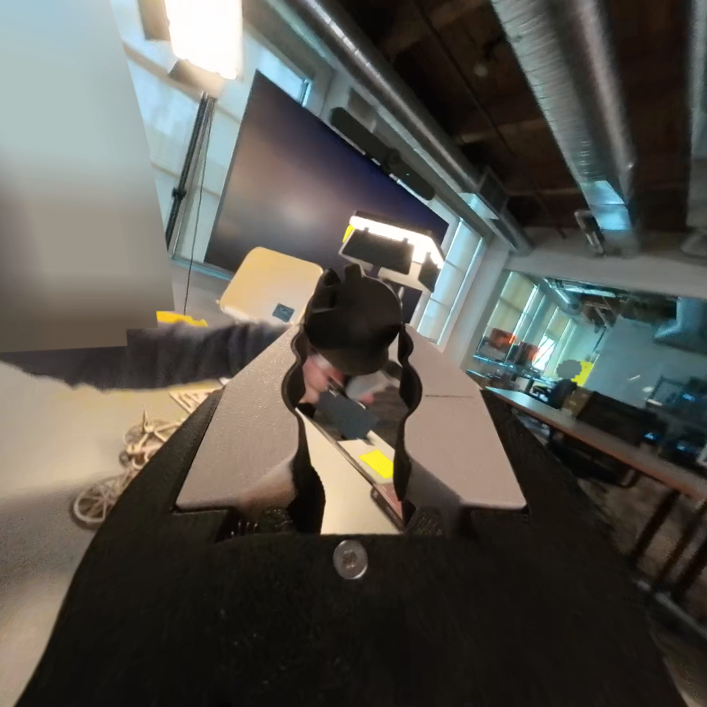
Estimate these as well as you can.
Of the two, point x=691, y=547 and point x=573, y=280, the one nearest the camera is point x=691, y=547.
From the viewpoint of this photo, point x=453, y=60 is 233cm away.
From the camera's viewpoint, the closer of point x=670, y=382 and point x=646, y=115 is point x=646, y=115.
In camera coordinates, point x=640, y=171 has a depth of 296cm.
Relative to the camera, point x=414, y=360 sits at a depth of 11cm.
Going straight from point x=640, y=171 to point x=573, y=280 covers 167cm.
